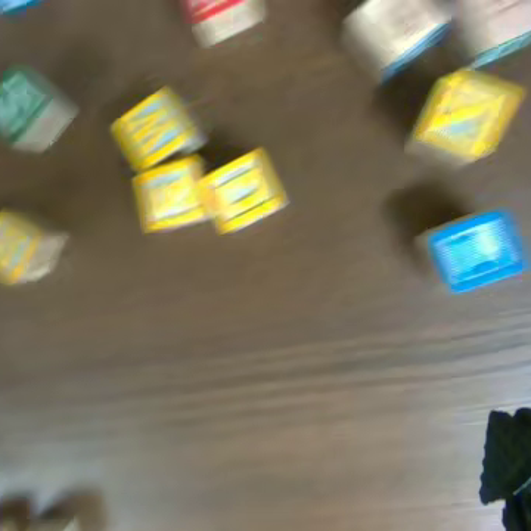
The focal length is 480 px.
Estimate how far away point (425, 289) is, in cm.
25.3
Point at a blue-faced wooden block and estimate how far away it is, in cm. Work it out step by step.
Pixel: (475, 247)
Opposite edges: (465, 217), (488, 284)
Size in the image = √((488 − 465)² + (284 − 217)²) = 71 px
True size ≈ 3.3 cm
Distance from the camera = focal length × true size ÷ size in the image = 480 × 3.3 ÷ 71 = 22.3 cm
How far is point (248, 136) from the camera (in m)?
0.268
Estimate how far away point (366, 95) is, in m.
0.253
